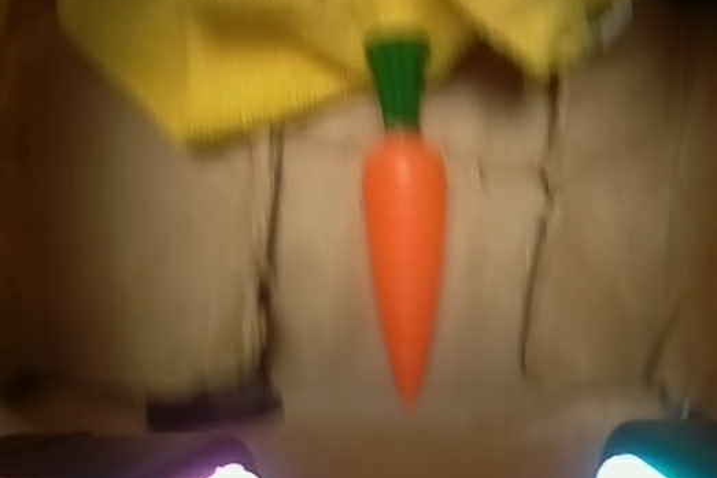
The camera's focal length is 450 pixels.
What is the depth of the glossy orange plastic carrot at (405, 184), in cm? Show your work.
Real span: about 12.8 cm
Opposite edges: (405, 26), (405, 400)
Span in pixels = 400 - 26 = 374 px
Distance from the camera = focal length * real span / span in pixels = 450 * 12.8 / 374 = 15.4 cm
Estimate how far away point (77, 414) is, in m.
0.16
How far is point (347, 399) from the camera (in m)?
0.17
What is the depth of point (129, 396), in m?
0.17
